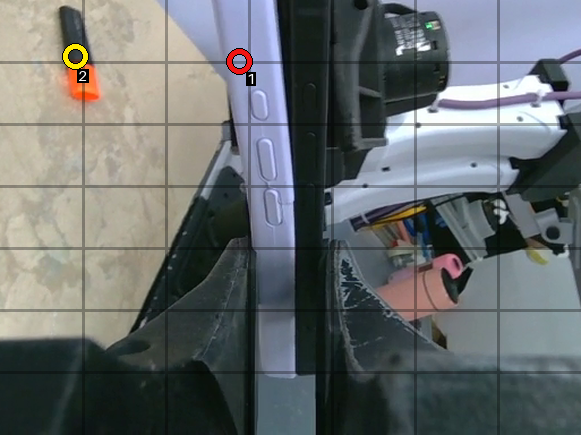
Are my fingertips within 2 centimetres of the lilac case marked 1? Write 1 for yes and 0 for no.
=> 0
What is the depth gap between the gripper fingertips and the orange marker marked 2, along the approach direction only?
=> ~32.0 centimetres
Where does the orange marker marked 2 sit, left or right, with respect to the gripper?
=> left
